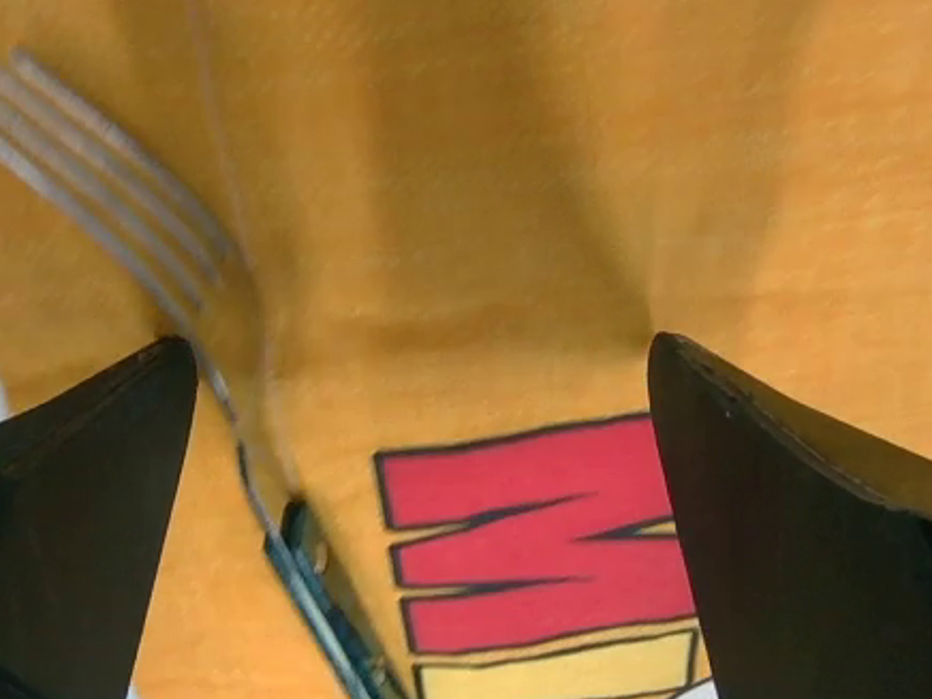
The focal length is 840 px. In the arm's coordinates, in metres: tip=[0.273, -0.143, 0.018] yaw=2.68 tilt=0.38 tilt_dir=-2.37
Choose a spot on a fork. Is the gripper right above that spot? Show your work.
Fork: at (24, 116)
Where the gripper would land: (416, 350)
Offset right in the picture: about -0.058 m
Offset up in the picture: about 0.048 m
Picture right, in the arm's axes = (cos(yaw), sin(yaw)) = (cos(2.68), sin(2.68)) = (-0.895, 0.445)
Picture up, in the arm's axes = (-sin(yaw), cos(yaw)) = (-0.445, -0.895)
Move = offset right * picture right + offset up * picture up = -0.058 * (-0.895, 0.445) + 0.048 * (-0.445, -0.895) = (0.031, -0.069) m
Target = tip + move = (0.273, -0.143) + (0.031, -0.069) = (0.304, -0.212) m
Length of the move = sqrt(0.031^2 + (-0.069)^2) = 0.076 m
Lined up (within 0.02 m)? 0.076 >= 0.02, so no
